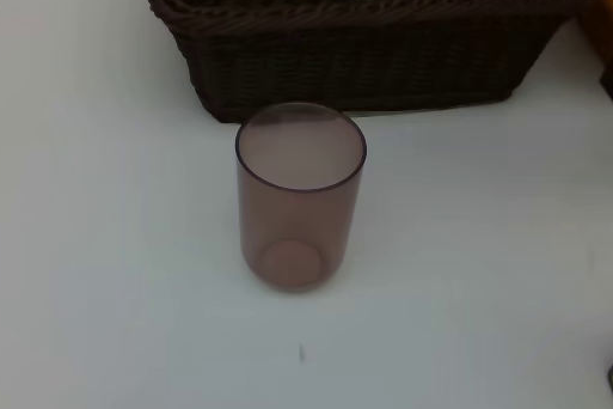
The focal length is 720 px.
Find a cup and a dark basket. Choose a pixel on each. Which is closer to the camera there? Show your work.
Cup: pixel (300, 151), depth ≈ 39.8 cm
Dark basket: pixel (343, 52), depth ≈ 47.4 cm
Comparison: 39.8 < 47.4
Closer to the camera: cup
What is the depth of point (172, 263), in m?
0.445
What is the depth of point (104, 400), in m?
0.386
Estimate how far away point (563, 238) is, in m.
0.472
